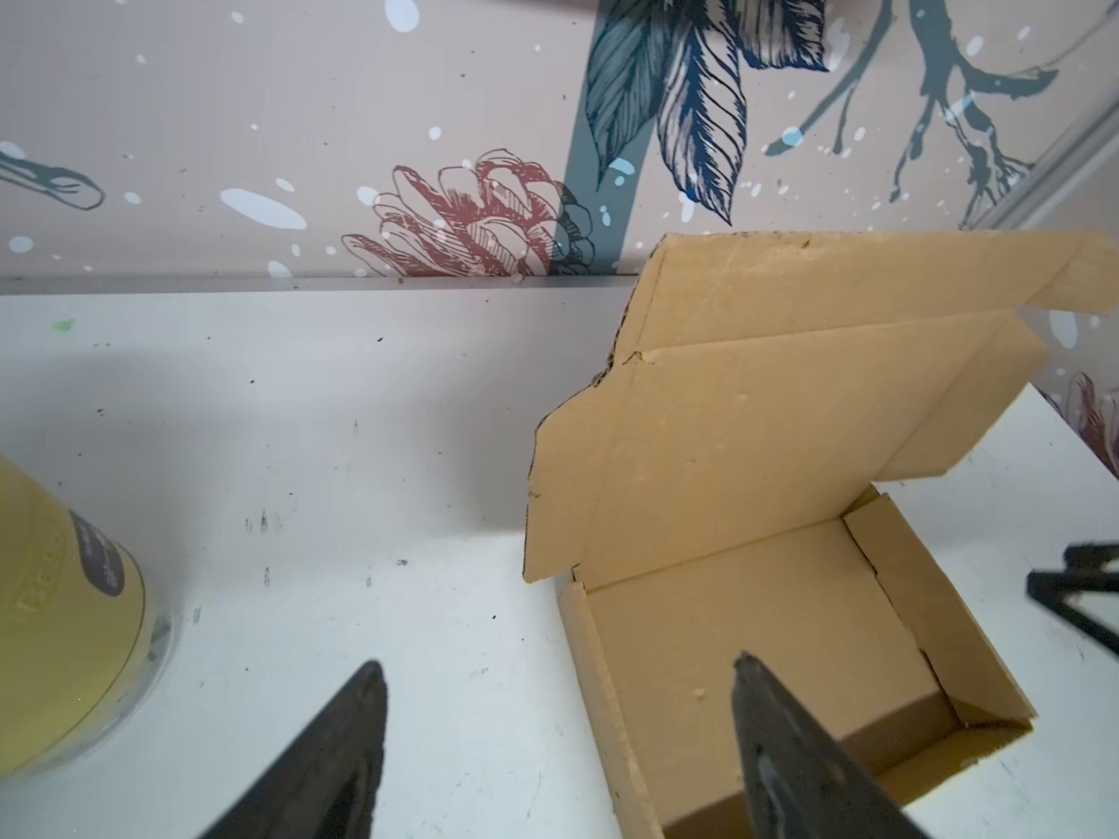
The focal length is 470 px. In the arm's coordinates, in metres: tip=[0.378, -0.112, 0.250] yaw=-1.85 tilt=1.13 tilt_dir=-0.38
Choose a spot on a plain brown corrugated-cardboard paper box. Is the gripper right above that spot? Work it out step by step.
Plain brown corrugated-cardboard paper box: at (820, 362)
Spot straight below the gripper: (472, 758)
Error right in the picture ≈ 0.153 m
Error up in the picture ≈ 0.151 m
Picture right, in the arm's axes = (cos(yaw), sin(yaw)) = (cos(-1.85), sin(-1.85)) = (-0.276, -0.961)
Picture up, in the arm's axes = (-sin(yaw), cos(yaw)) = (0.961, -0.276)
Move = error right × picture right + error up × picture up = 0.153 × (-0.276, -0.961) + 0.151 × (0.961, -0.276) = (0.103, -0.189) m
Goal = tip + move = (0.378, -0.112) + (0.103, -0.189) = (0.481, -0.301) m
Distance to move = √(0.103² + (-0.189)²) = 0.215 m
Lined up (within 0.02 m)? 0.215 ≥ 0.02, so no
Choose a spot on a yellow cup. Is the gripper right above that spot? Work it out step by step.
Yellow cup: at (31, 656)
Spot straight below the gripper: (472, 758)
Error right in the picture ≈ -0.178 m
Error up in the picture ≈ 0.025 m
Picture right, in the arm's axes = (cos(yaw), sin(yaw)) = (cos(-1.85), sin(-1.85)) = (-0.276, -0.961)
Picture up, in the arm's axes = (-sin(yaw), cos(yaw)) = (0.961, -0.276)
Move = error right × picture right + error up × picture up = -0.178 × (-0.276, -0.961) + 0.025 × (0.961, -0.276) = (0.073, 0.164) m
Goal = tip + move = (0.378, -0.112) + (0.073, 0.164) = (0.451, 0.052) m
Distance to move = √(0.073² + 0.164²) = 0.180 m
Lined up (within 0.02 m)? 0.180 ≥ 0.02, so no
